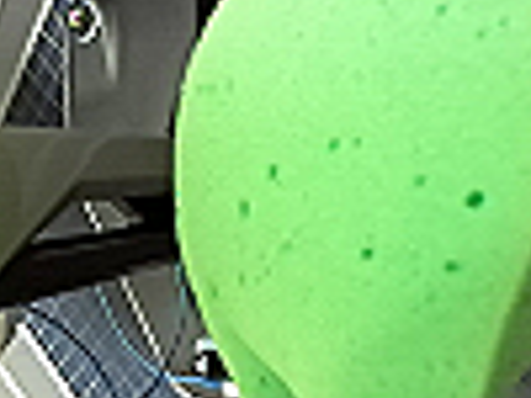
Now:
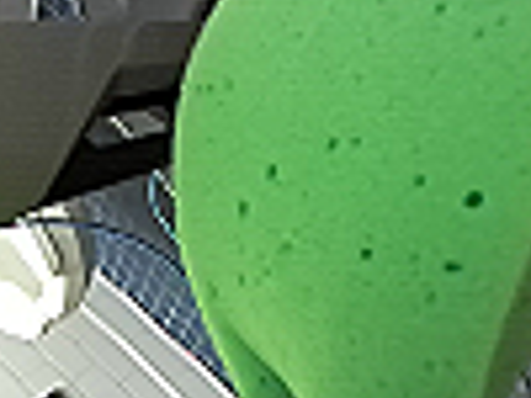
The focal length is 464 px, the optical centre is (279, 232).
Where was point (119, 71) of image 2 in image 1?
[80, 183]
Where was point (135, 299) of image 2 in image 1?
[57, 364]
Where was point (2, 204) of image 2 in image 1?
out of view
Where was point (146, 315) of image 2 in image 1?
[65, 384]
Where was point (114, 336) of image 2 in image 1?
out of view
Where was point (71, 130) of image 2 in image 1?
[13, 244]
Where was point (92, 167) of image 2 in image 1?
[29, 278]
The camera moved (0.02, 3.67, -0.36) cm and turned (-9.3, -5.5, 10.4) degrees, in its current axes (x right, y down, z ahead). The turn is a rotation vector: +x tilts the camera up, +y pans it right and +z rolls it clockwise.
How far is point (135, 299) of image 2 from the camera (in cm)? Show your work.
Match in image 1: (57, 364)
Lens distortion: small
Corrected for the turn = (57, 364) rotated by (9.3, 5.5, -10.4) degrees = (135, 313)
Parallax in y = 313 - 299 = 14 px
Pixels from centre = 313 - 232 = 81 px
Depth = (focal length * move down - pixels from centre * move ahead) / parallax = (464 * 3.67 - 81 * (-0.36)) / 14 = (1702.88 - (-29.16)) / 14 = 1732.04 / 14 = 123.7 cm
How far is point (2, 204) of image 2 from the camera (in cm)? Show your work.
Match in image 1: out of view, so can't triangulate
Depth ≈ 18.5 cm
